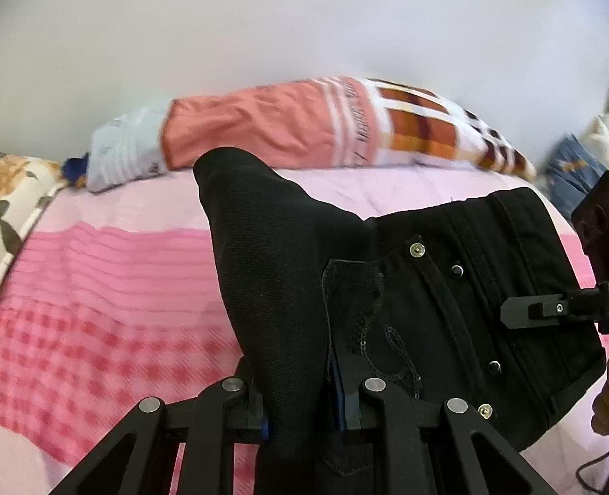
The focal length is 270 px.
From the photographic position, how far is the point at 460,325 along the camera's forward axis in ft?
0.420

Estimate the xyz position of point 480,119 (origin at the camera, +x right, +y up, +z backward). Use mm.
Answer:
(454, 335, -541)

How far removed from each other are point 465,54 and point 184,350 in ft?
2.550

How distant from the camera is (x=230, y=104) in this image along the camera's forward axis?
385 millimetres

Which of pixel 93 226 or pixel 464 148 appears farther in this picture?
pixel 464 148

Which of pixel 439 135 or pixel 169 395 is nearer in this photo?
pixel 169 395

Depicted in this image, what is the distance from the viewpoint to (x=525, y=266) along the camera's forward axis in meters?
0.131

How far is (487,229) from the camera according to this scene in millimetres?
154

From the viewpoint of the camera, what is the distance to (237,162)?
11.9cm

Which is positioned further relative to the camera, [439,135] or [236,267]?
[439,135]

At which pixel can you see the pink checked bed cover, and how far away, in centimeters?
(92,315), 19.5 centimeters

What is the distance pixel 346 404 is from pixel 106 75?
634 millimetres

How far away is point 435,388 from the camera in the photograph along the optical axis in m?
0.110

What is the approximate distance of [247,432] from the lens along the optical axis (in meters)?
0.063

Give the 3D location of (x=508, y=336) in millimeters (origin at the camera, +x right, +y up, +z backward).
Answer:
(118, -49, -118)

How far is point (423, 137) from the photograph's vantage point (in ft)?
1.426

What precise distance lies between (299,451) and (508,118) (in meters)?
0.912

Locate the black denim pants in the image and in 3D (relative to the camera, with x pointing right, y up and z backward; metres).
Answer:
(456, 297), at (0.088, -0.028, -0.138)

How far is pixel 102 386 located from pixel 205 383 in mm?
95
